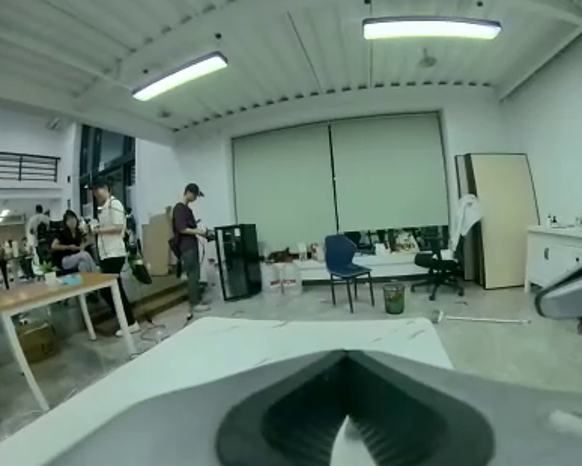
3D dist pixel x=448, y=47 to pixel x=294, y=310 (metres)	3.6
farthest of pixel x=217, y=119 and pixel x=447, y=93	pixel x=217, y=119
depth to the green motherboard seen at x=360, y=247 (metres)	No green motherboard visible.
